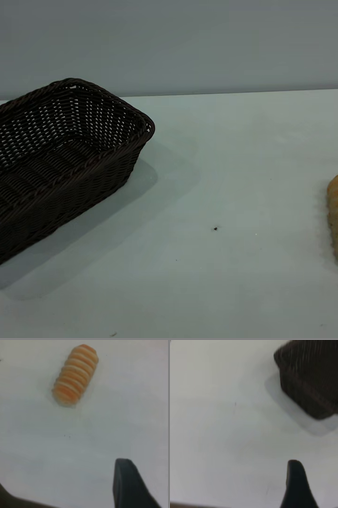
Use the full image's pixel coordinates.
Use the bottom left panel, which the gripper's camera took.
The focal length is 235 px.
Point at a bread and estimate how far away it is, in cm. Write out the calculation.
Position in the image: (75, 375)
Edges: (61, 368), (89, 382)
Size in pixels = sqrt((89 - 61)^2 + (382 - 368)^2) = 31 px
Real size: about 6.3 cm
Depth = focal length * real size / size in pixels = 235 * 6.3 / 31 = 47.8 cm
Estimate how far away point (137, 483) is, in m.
0.099
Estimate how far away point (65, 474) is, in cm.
41.9
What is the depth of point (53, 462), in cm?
42.7
